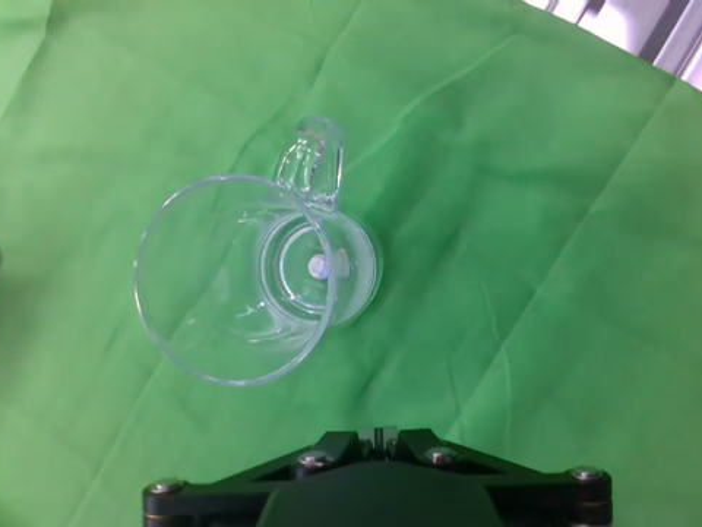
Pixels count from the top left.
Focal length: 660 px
What's the camera's distance to the spot at (486, 347)?
1: 38.8 cm
2: 84.4 cm
1
What's the camera-distance offset of the spot at (89, 359) beyond the spot at (661, 144)?
1: 5.7 cm
2: 9.8 cm
2
Give the 3D distance separating the spot at (540, 229) and the spot at (152, 275).
1: 21.3 cm
2: 39.9 cm
1
How far away does the spot at (636, 139) sit from the point where this was shot?
1: 67.0 cm
2: 35.9 cm
3: 124.8 cm
2
Need the farther of the spot at (540, 229) and the spot at (152, 275) from the camera.
1: the spot at (540, 229)
2: the spot at (152, 275)
1
What is the depth value of the spot at (299, 416)?
1: 41.9 cm
2: 60.2 cm
1
